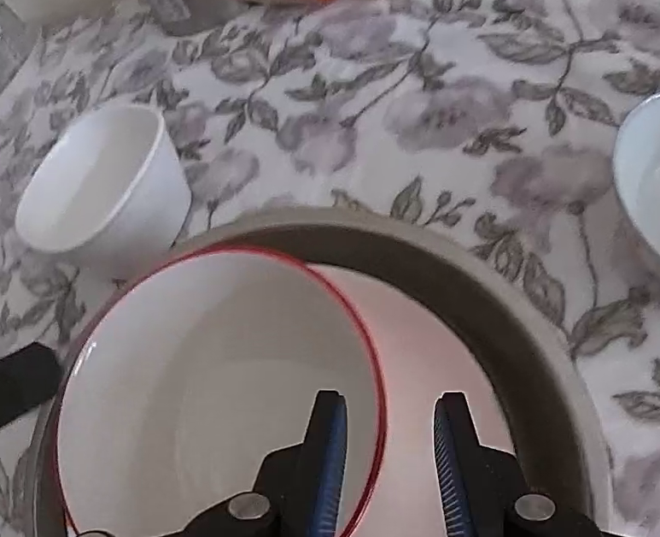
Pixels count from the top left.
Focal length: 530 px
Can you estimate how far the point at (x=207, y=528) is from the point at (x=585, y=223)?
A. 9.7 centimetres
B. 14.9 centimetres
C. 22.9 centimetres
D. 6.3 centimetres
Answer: C
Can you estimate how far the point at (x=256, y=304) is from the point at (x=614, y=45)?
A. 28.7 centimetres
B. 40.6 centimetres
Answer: A
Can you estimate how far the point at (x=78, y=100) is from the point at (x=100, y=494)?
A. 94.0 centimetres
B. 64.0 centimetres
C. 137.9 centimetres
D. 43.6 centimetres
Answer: D
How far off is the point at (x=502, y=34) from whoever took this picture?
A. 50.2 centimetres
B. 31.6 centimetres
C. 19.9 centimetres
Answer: B
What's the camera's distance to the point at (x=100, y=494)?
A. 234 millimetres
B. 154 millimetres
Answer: B
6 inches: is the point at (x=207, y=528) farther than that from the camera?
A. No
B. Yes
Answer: A
